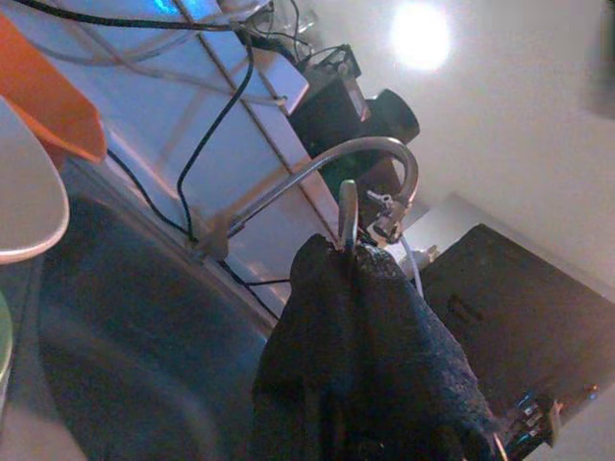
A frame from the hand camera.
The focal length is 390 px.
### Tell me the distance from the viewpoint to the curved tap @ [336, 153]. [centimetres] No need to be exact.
57 centimetres

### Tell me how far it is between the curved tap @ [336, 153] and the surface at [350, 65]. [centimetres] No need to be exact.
32 centimetres

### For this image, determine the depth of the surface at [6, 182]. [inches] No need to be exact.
7 inches

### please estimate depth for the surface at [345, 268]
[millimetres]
81 millimetres

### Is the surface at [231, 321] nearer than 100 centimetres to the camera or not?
Yes

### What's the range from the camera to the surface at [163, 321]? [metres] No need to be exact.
0.56 metres

